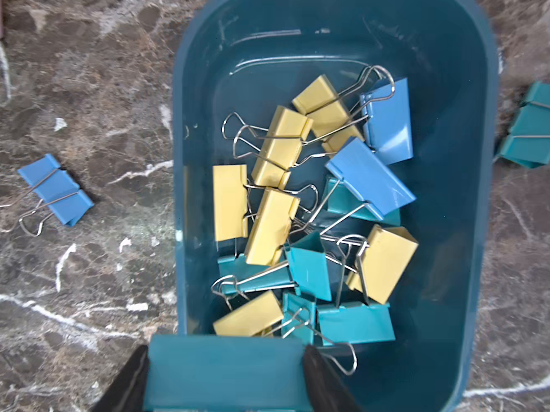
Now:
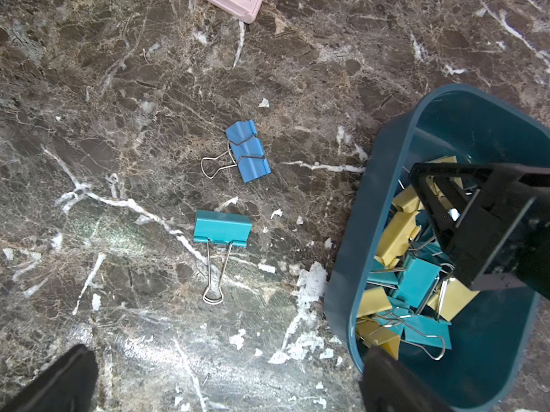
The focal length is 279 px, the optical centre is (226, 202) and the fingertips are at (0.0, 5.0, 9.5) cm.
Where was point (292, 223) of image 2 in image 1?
[146, 247]
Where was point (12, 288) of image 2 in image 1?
out of view
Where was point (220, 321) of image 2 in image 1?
[110, 375]
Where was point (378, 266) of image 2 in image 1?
[255, 268]
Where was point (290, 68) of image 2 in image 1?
[73, 64]
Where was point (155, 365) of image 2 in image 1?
out of view
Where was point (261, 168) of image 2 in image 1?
[79, 203]
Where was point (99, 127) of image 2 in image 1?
out of view
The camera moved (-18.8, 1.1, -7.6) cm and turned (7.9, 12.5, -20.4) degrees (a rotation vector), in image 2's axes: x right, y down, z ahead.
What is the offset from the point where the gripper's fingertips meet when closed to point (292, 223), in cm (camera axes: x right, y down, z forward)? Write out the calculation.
Same point in image 1: (146, 247)
Lens distortion: small
Corrected for the turn = (146, 247) rotated by (-7.9, -12.5, 20.4) degrees = (53, 247)
Shift in x = 53 − 292 = -239 px
Pixels from centre = 53 − 226 = -173 px
Depth = (focal length × move right − pixels from centre × move ahead) / shift = (279 × (-18.8) − (-173) × (-7.6)) / (-239) = (-5245.2 − 1314.8) / (-239) = -6560 / (-239) = 27.4 cm
Right of the camera ≈ 6.5 cm
Down from the camera ≈ 1.9 cm
Offset = (right, down, depth) − fingertips = (6.5, 1.9, 27.4) − (0.0, 5.0, 9.5) = (6.5, -3.1, 17.9) cm
Between the fingers? no
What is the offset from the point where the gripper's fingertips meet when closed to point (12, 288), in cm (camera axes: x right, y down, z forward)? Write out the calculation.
Same point in image 1: out of view, so can't triangulate
Depth by eye ≈ 23.8 cm
Right of the camera ≈ -18.2 cm
Down from the camera ≈ 6.9 cm
Offset = (right, down, depth) − fingertips = (-18.2, 6.9, 23.8) − (0.0, 5.0, 9.5) = (-18.2, 1.9, 14.3) cm
Between the fingers? no
